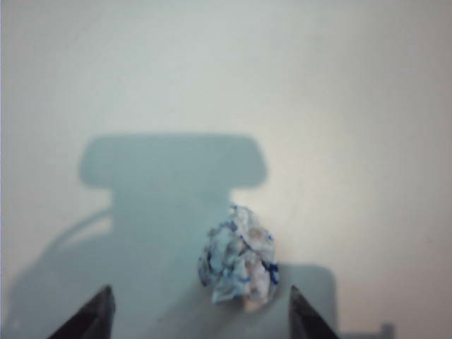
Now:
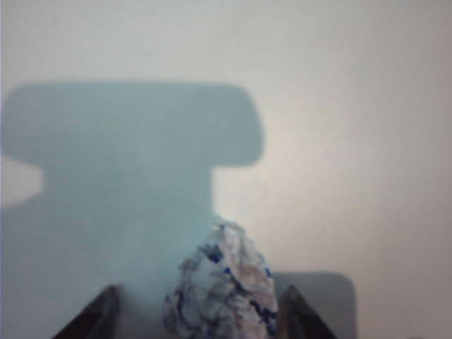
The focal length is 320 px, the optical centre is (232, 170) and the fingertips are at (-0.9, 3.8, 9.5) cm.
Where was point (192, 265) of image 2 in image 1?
[215, 233]
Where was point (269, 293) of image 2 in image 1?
[270, 250]
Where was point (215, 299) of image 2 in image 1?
[231, 253]
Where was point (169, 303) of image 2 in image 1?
[202, 260]
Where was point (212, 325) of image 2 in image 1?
[230, 269]
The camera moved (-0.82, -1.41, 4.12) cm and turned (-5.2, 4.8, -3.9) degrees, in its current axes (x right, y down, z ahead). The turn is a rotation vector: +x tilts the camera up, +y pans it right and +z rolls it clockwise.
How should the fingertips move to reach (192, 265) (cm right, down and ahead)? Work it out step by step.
In image 1: (215, 233)
Lens distortion: small
With the camera's turn undone = (215, 233) rotated by (5.2, -4.8, 3.9) degrees = (185, 201)
Disparity in y = 201 - 265 = -64 px
Pixels from centre = 201 - 170 = 31 px
Depth = (focal length × move down - pixels from centre × move ahead) / disparity = (320 × (-1.41) - 31 × 4.12) / (-64) = (-451.2 - 127.72) / (-64) = -578.92 / (-64) = 9.0 cm
Right of the camera = (x - centre x) × depth / focal length = (192 - 232) × 9.0 / 320 = -1.1 cm
Down from the camera = (y - centre y) × depth / focal length = (265 - 170) × 9.0 / 320 = 2.7 cm
From the fingertips = (right, down, depth) - fingertips = (-1.1, 2.7, 9.0) - (-0.9, 3.8, 9.5) = (-0.2, -1.1, -0.5) cm
Between the fingers? maybe
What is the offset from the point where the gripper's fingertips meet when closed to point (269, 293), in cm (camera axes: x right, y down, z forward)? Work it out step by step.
In image 1: (270, 250)
Lens distortion: small
With the camera's turn undone = (270, 250) rotated by (5.2, -4.8, 3.9) degrees = (238, 221)
Disparity in y = 221 - 293 = -72 px
Pixels from centre = 221 - 170 = 51 px
Depth = (focal length × move down - pixels from centre × move ahead) / disparity = (320 × (-1.41) - 51 × 4.12) / (-72) = (-451.2 - 210.12) / (-72) = -661.32 / (-72) = 9.2 cm
Right of the camera = (x - centre x) × depth / focal length = (269 - 232) × 9.2 / 320 = 1.1 cm
Down from the camera = (y - centre y) × depth / focal length = (293 - 170) × 9.2 / 320 = 3.5 cm
From the fingertips = (right, down, depth) - fingertips = (1.1, 3.5, 9.2) - (-0.9, 3.8, 9.5) = (2.0, -0.3, -0.3) cm
Between the fingers? yes
